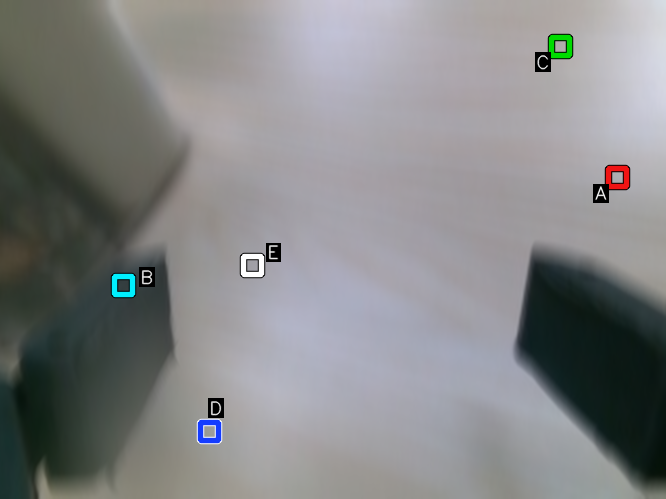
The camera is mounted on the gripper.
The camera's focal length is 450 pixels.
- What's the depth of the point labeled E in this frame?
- I'd estimate 186 mm.
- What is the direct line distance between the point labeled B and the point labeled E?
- My estimate is 105 mm.
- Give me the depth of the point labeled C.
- 224 mm, roughly.
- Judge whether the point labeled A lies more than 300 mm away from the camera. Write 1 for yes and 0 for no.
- 0
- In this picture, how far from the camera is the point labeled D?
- Estimated at 153 mm.
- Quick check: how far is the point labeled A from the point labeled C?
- I get 83 mm.
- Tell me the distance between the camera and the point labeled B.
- The camera is 82 mm from the point labeled B.
